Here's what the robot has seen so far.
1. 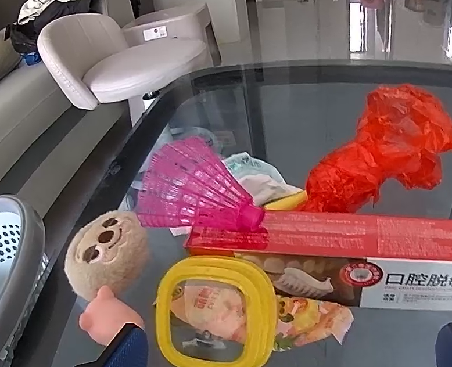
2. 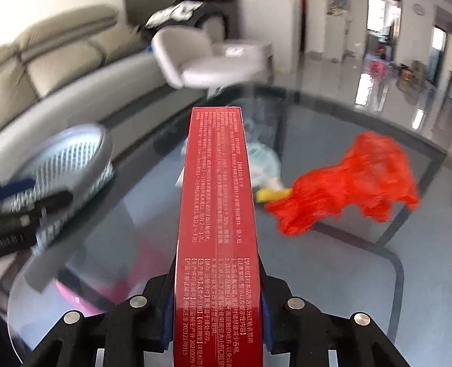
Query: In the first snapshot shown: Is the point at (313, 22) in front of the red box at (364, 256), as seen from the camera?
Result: No.
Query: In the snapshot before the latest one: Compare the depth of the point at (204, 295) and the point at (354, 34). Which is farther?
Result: The point at (354, 34).
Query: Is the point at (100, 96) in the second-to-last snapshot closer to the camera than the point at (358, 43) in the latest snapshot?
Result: Yes.
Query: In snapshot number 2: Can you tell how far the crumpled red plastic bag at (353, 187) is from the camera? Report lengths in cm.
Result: 17.2 centimeters.
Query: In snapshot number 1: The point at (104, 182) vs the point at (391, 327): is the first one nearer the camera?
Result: No.
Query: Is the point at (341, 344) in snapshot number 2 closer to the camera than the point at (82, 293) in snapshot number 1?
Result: Yes.
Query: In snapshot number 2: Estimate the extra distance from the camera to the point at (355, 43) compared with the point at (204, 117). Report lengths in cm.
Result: 342.8 centimeters.
